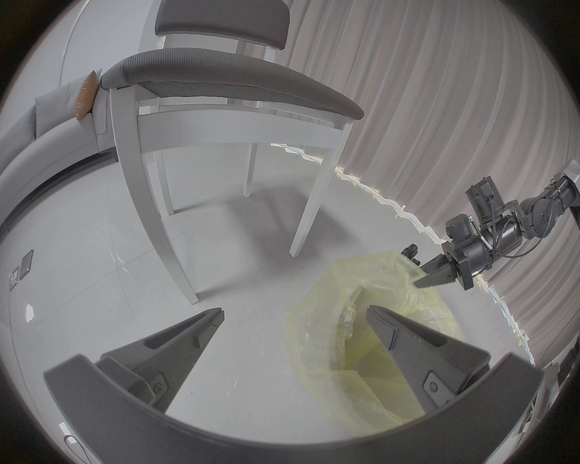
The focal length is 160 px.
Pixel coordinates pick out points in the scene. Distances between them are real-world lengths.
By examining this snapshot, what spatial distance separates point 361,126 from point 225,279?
1.320 meters

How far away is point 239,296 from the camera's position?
38.1 centimetres

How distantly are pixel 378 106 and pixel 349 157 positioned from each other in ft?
1.512

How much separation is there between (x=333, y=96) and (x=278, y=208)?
0.539m

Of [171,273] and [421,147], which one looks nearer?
[171,273]

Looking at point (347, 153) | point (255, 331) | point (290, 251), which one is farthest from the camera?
point (347, 153)

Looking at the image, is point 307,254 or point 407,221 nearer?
point 307,254

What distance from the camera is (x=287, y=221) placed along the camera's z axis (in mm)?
644

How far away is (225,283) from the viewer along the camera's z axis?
1.292ft

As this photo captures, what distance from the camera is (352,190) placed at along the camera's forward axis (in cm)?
109.9

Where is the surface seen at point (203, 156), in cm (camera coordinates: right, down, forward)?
(-60.3, -53.1, 93.2)

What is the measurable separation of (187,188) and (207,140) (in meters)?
0.641

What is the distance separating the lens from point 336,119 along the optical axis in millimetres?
250

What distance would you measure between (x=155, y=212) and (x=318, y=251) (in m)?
0.498

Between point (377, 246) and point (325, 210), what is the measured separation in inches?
12.21

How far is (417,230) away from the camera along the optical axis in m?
0.962

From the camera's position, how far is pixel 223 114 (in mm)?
134

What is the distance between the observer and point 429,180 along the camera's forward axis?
0.853 meters

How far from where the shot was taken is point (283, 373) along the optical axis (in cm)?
27.3

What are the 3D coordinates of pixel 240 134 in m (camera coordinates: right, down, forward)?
(-0.060, -0.118, 0.163)

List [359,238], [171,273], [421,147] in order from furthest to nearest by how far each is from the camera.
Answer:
[421,147], [359,238], [171,273]

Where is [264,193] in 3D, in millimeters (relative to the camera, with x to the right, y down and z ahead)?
(-128, -199, 759)
